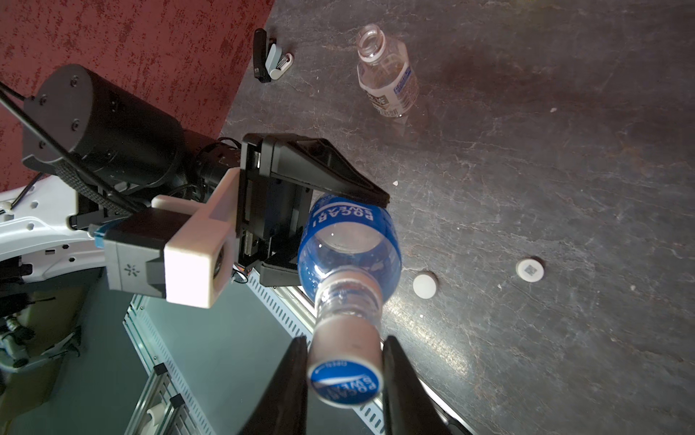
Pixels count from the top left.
Query: Looking at the white-labelled bottle, how wide is it in millimeters?
Result: 60
Query: Which has the larger depth value, the small marked cap seen at [529, 270] or the wide white cap seen at [425, 285]?
Result: wide white cap
Query: Which is nearer to the camera, would you say: the blue-and-white cap seen at [344, 371] or the white-labelled bottle?
Result: blue-and-white cap
